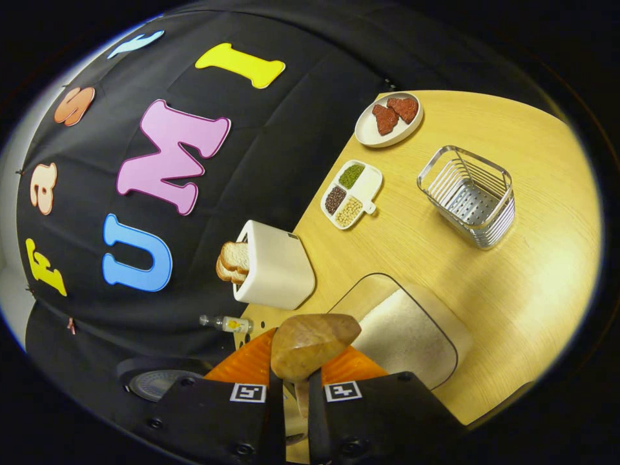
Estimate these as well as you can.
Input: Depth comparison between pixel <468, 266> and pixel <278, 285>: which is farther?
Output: pixel <278, 285>
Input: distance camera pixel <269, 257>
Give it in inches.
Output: 16.1
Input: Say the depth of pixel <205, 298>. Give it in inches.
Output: 28.5
